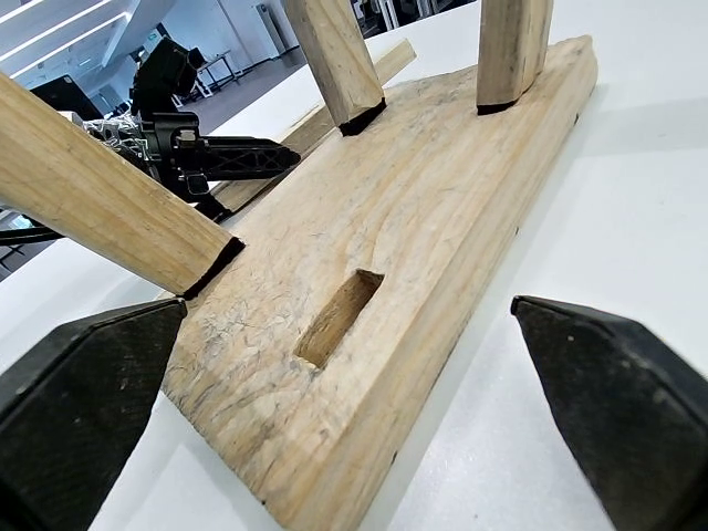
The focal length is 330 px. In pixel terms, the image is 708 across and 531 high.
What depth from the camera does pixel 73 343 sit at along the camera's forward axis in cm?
6.8
